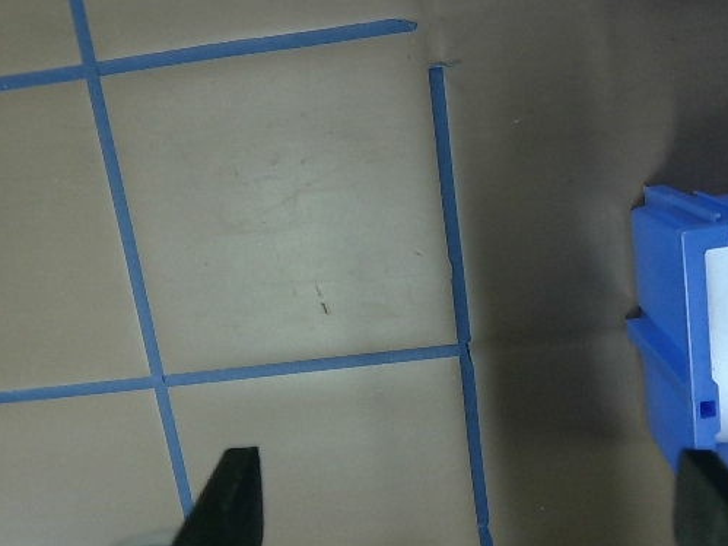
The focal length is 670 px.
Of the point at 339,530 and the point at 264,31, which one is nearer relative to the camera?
the point at 264,31

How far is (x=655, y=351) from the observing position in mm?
427

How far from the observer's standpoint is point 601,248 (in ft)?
1.567

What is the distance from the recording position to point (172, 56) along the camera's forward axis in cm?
47.2

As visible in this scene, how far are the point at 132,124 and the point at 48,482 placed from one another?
1.002ft

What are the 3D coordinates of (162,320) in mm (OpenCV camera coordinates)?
(-153, 36, 526)

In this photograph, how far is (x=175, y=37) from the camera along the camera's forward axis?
0.469 m

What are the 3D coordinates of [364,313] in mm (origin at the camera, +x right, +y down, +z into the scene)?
(0, 30, 509)

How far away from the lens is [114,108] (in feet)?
1.595

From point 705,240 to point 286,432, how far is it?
0.341m

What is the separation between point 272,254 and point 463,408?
0.187 m

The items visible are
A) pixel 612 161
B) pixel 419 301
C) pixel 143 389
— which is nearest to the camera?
pixel 612 161

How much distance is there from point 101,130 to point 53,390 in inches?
8.35

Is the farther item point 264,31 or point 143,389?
point 143,389

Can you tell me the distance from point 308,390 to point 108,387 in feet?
0.520

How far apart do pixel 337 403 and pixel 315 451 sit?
4.6 cm

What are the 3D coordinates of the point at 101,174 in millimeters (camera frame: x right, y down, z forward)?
(-191, -72, 500)

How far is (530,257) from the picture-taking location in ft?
1.590

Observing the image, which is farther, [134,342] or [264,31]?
[134,342]

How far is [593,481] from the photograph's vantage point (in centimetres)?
52.7

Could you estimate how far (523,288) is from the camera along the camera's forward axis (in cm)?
49.2

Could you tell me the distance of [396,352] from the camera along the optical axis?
20.26 inches

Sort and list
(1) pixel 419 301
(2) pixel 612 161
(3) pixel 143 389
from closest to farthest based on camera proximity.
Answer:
(2) pixel 612 161 → (1) pixel 419 301 → (3) pixel 143 389
